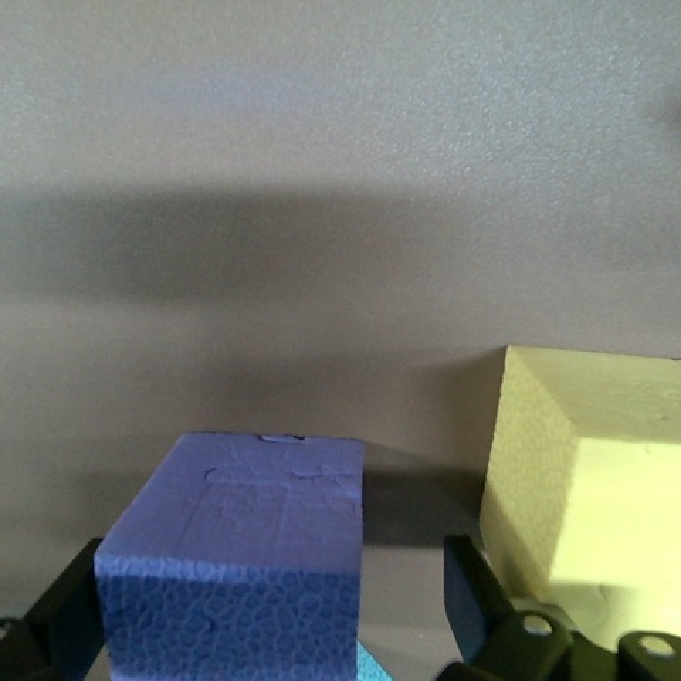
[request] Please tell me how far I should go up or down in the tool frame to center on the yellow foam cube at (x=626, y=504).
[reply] 38 millimeters up
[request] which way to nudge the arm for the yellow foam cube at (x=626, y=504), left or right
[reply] Right
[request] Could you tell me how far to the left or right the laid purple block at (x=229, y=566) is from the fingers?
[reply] 8 millimeters to the left
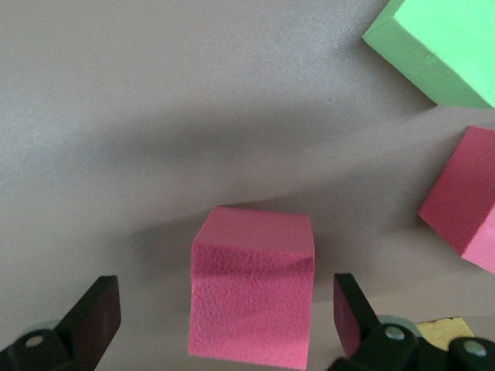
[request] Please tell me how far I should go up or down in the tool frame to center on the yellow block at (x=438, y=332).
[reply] 56 millimeters down
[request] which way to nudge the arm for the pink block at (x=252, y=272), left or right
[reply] Right
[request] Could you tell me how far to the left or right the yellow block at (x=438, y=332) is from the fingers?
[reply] 123 millimeters to the right
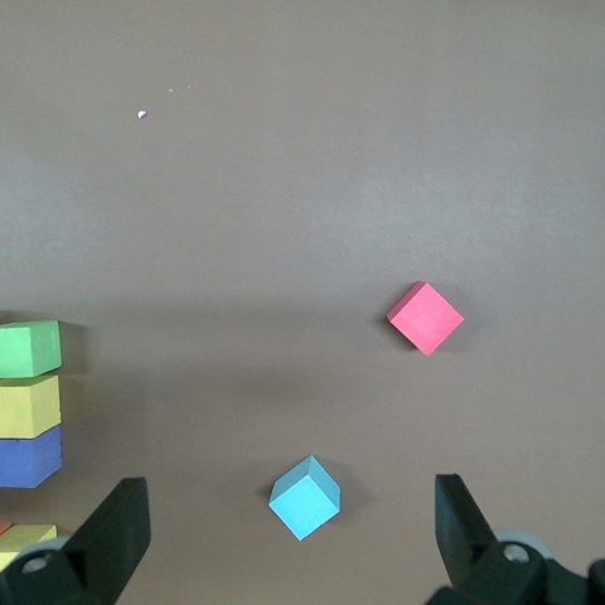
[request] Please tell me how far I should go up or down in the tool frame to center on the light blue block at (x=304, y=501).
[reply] 214 millimeters down
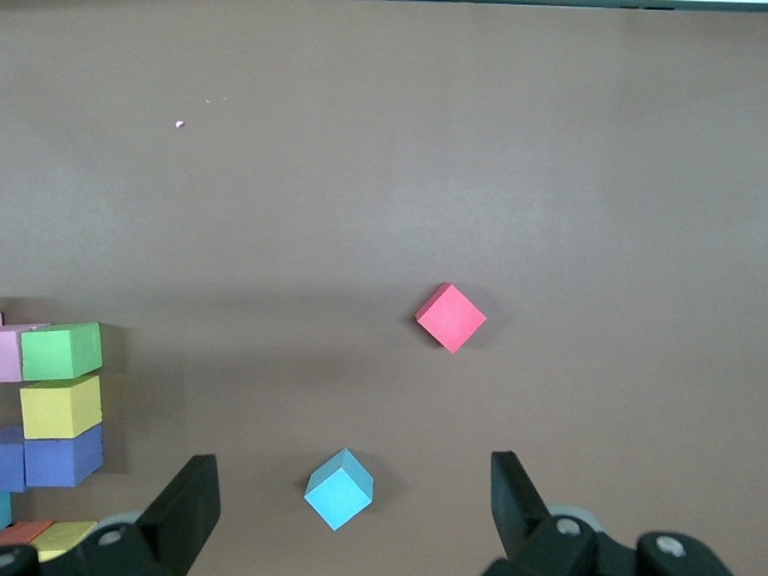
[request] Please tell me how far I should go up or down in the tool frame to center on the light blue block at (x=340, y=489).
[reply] 228 millimeters down
